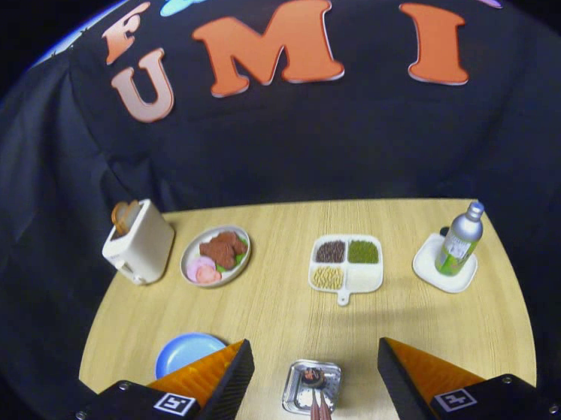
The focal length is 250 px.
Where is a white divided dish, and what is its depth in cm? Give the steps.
Location: (359, 274)
Edges: (309, 270), (383, 270)
Span in pixels = 383 - 309 = 74 px
True span ≈ 14.9 cm
Depth = focal length · true span / span in pixels = 250 · 14.9 / 74 = 50.3 cm
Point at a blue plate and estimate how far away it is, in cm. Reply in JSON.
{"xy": [192, 345], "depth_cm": 41.8}
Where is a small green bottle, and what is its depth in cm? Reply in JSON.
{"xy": [463, 237], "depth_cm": 34.1}
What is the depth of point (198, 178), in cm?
77.9
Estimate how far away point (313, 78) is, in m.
0.451
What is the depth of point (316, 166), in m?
0.669
